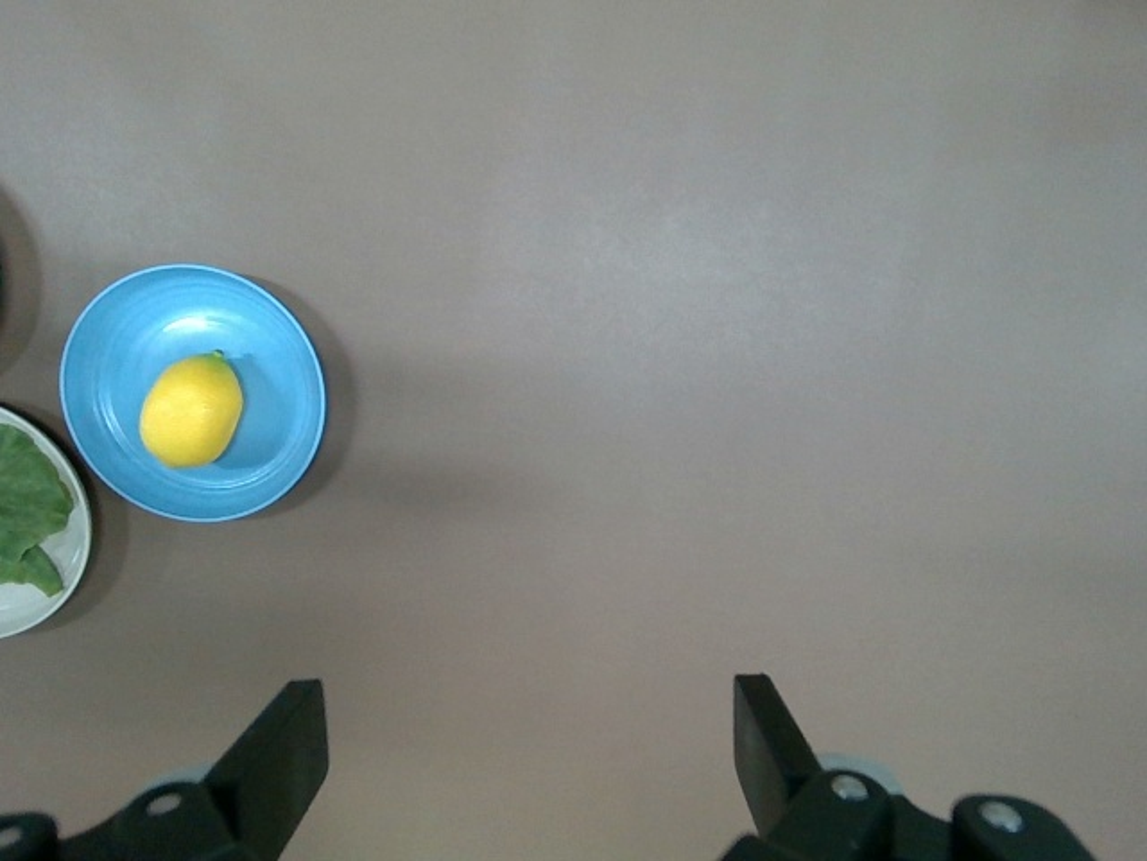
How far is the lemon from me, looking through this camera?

approx. 49.2 cm

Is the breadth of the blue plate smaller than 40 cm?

yes

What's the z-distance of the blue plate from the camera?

approx. 53.1 cm

